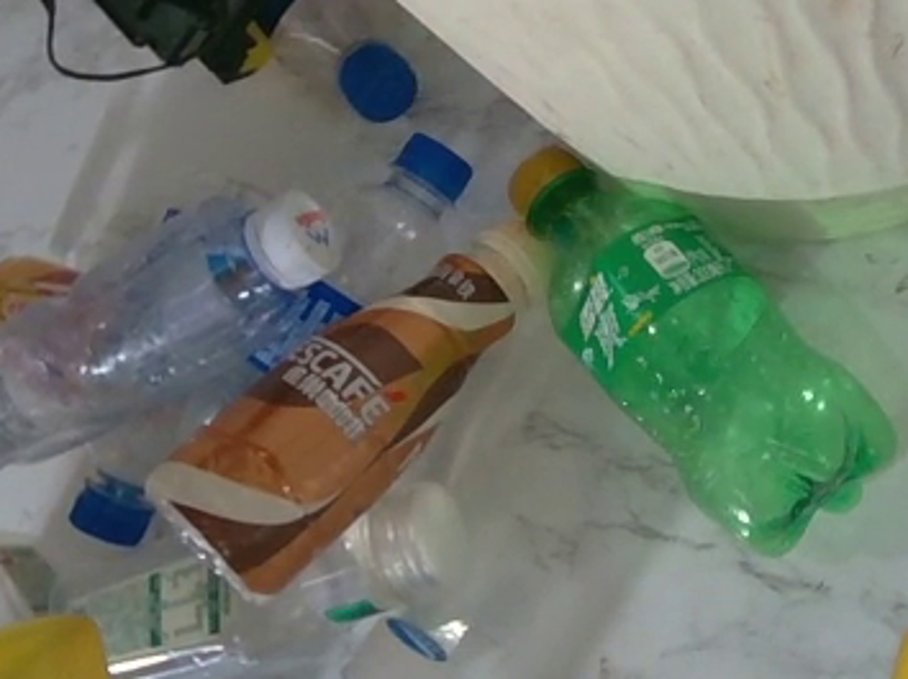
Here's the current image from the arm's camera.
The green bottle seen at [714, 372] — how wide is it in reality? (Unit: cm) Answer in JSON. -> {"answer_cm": 5.8}
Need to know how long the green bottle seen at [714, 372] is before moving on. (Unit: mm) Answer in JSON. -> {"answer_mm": 146}
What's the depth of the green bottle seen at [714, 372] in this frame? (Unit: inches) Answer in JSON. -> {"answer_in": 11.9}
